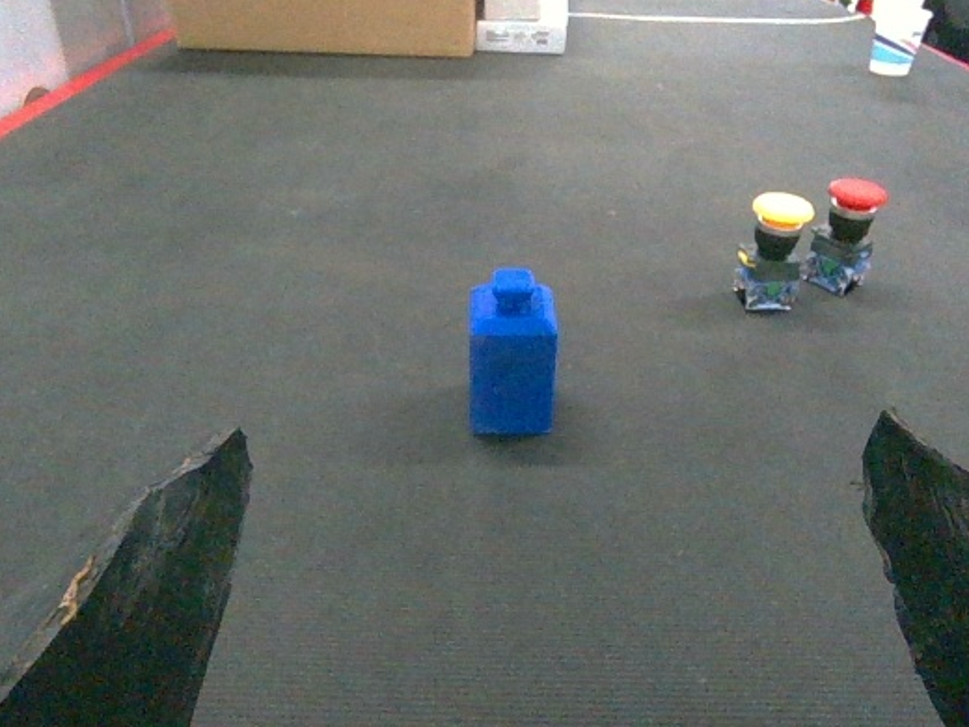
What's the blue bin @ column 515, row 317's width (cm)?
4.4 cm

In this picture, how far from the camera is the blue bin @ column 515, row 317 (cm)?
38.9 cm

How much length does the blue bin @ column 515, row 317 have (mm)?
94 mm

